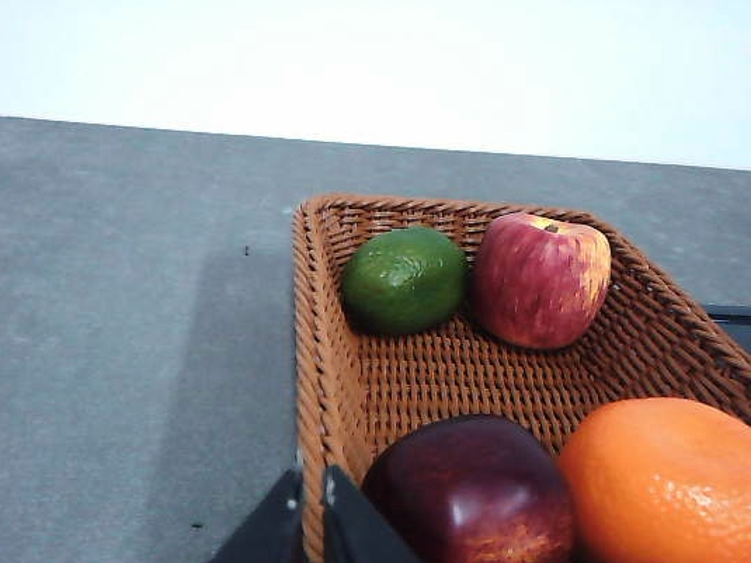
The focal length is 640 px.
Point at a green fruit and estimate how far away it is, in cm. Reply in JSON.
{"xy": [403, 278], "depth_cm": 33.3}
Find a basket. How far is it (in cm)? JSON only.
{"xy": [330, 350], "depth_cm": 25.6}
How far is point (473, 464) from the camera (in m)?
0.200
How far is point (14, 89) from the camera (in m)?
0.678
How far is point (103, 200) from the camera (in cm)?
52.7
